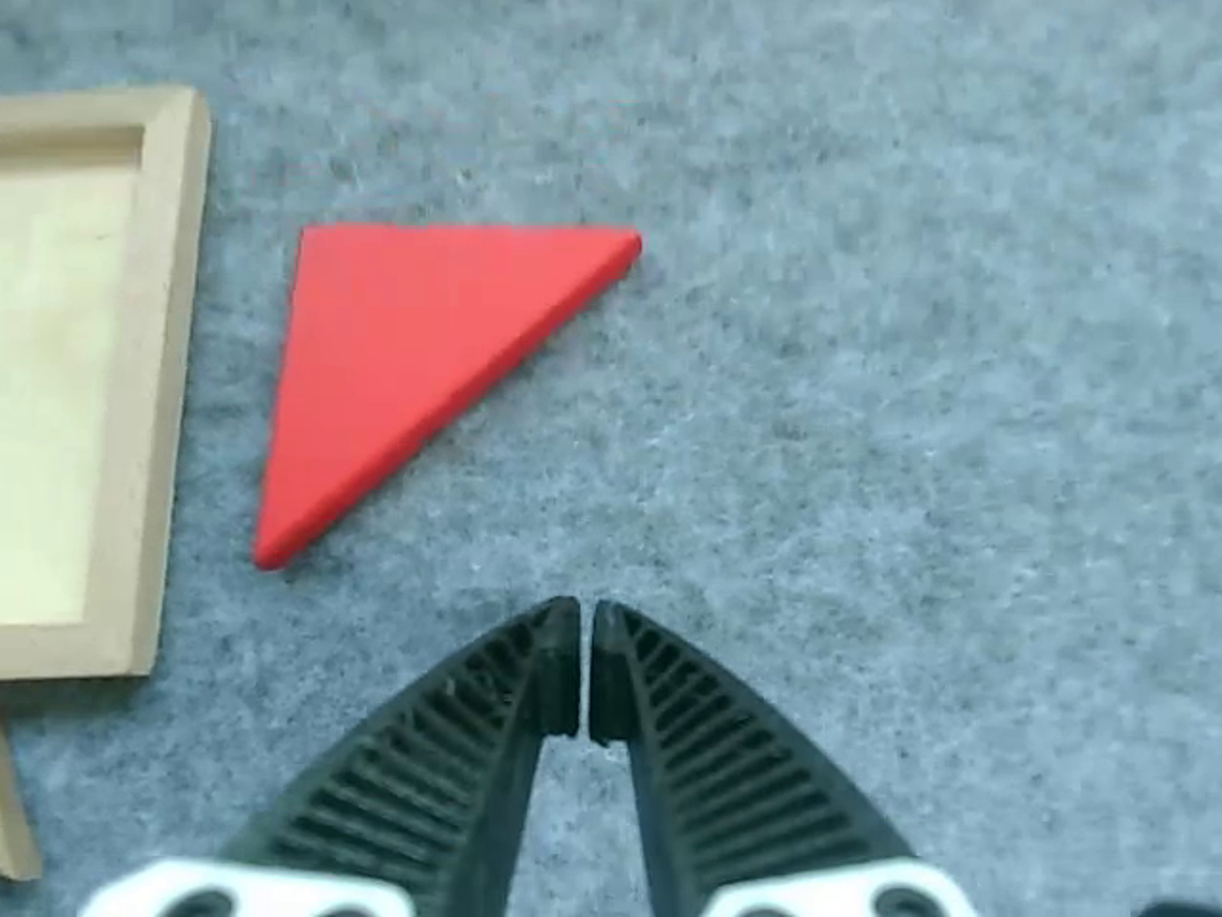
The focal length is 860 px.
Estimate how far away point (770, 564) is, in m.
0.164
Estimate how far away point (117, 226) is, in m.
0.183
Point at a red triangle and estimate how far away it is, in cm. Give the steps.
Location: (409, 365)
Opposite edges: (303, 228), (460, 413)
Apparent span = √((460 - 303)² + (413 - 228)²) = 243 px
Real span ≈ 5.1 cm
Depth = focal length · real span / apparent span = 860 · 5.1 / 243 = 18.0 cm
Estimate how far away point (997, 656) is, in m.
0.159
